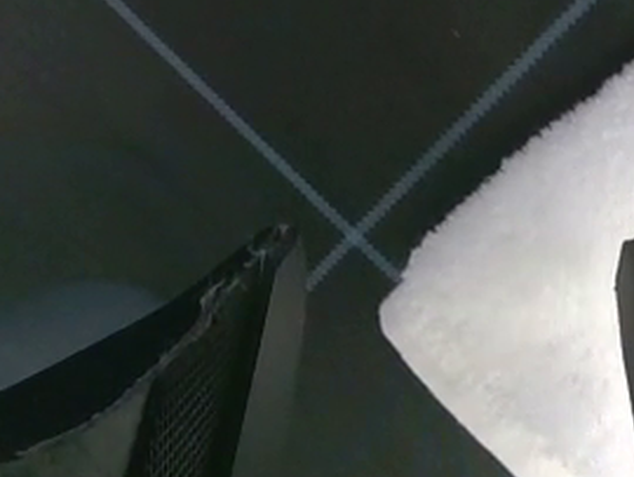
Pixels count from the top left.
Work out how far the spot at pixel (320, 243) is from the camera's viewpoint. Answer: Roughly 8.9 in.
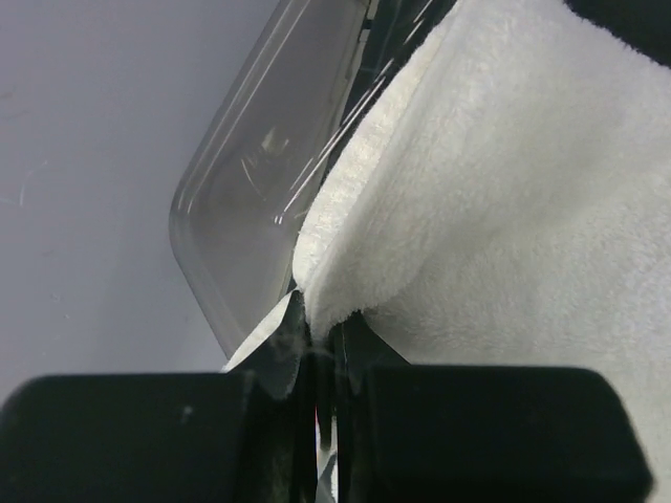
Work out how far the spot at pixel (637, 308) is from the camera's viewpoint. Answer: Roughly 6.0 in.
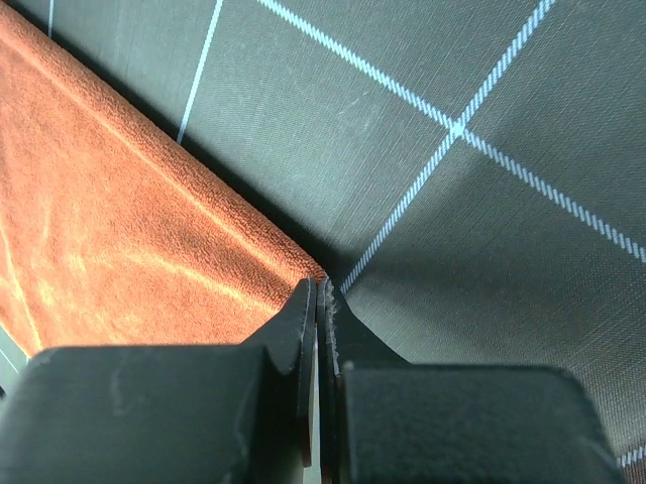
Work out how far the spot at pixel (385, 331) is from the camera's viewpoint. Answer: Roughly 6.2 in.
